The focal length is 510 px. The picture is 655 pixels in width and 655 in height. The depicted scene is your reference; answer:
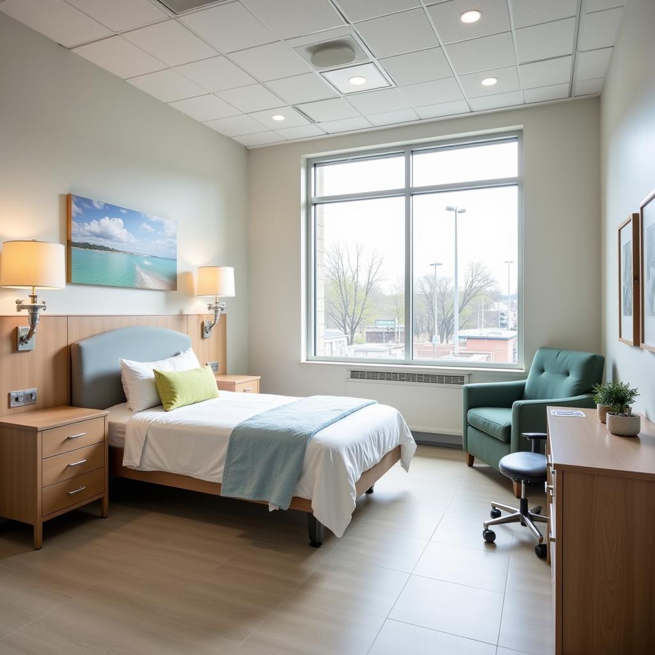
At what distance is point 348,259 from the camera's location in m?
5.68

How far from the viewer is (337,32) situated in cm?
345

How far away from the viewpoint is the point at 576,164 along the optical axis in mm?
4559

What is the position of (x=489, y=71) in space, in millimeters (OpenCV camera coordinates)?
(1272, -2005, 3988)

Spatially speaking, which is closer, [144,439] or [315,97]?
[144,439]

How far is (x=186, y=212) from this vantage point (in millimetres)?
4848

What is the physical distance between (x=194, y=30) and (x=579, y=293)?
3767 millimetres

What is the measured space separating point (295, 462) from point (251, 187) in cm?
391

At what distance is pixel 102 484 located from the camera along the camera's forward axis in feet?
10.8

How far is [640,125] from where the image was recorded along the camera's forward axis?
108 inches

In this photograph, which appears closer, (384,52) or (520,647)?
(520,647)

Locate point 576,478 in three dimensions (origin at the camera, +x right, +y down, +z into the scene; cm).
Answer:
(89, 54, 182)

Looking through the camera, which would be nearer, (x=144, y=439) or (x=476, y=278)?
(x=144, y=439)

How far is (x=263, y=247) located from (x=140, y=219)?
178cm

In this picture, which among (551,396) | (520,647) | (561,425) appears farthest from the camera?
(551,396)

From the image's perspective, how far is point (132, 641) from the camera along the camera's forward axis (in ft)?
6.81

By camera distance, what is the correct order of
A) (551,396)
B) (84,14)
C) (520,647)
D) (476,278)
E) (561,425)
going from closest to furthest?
(520,647) → (561,425) → (84,14) → (551,396) → (476,278)

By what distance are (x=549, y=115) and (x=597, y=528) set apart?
13.2 feet

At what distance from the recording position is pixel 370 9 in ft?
10.4

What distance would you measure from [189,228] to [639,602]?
439cm

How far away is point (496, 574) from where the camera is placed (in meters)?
2.62

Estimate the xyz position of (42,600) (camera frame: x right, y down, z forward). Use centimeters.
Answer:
(-132, 127, 236)

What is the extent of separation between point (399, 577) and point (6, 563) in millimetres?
2077
